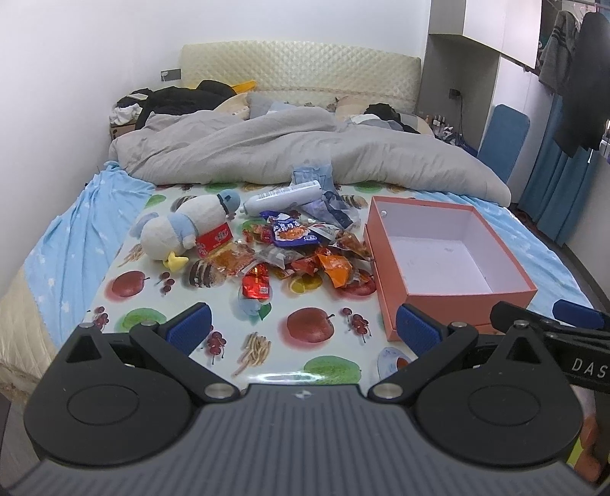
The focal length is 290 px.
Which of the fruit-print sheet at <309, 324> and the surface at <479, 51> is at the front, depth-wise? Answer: The fruit-print sheet at <309, 324>
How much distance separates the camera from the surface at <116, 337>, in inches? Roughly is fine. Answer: 3 in
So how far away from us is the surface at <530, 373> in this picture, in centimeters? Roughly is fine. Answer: 5 cm
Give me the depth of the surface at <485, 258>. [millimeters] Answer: 627 mm
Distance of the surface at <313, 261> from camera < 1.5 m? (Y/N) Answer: Y
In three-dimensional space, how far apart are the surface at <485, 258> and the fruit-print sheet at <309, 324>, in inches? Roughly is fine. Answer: 19 in
